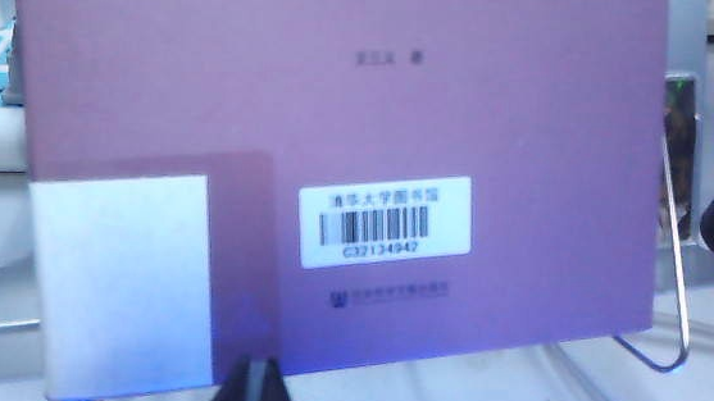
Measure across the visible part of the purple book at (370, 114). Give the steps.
True size ≈ 14.8 cm
Opposite edges: (27, 114), (662, 114)
Apparent size = 662 − 27 = 635 px
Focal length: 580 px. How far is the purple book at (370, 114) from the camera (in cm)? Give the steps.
Distance = focal length × true size / apparent size = 580 × 14.8 / 635 = 13.5 cm
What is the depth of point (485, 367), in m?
0.235
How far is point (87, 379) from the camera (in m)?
0.127
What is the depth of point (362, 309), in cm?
13.7
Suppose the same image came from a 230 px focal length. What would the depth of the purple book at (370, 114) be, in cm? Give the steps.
Distance = focal length × true size / apparent size = 230 × 14.8 / 635 = 5.4 cm
